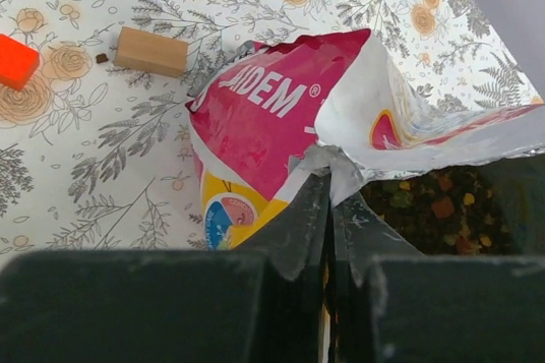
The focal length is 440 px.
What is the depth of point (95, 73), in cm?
33.6
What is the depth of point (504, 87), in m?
0.611
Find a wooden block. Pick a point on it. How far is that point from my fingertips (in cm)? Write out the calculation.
Where the fingertips would meet: pixel (330, 179), depth ≈ 14.9 cm
Wooden block: pixel (153, 53), depth ≈ 33.7 cm
Forward = object depth - fingertip depth = 33.7 - 14.9 = 18.8 cm
Right of the fingertips ≈ -14.0 cm
Down from the fingertips ≈ -7.3 cm
Distance = √(forward² + right² + down²) = √(18.8² + (-14.0)² + (-7.3)²) = 24.6 cm
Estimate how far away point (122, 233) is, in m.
0.322
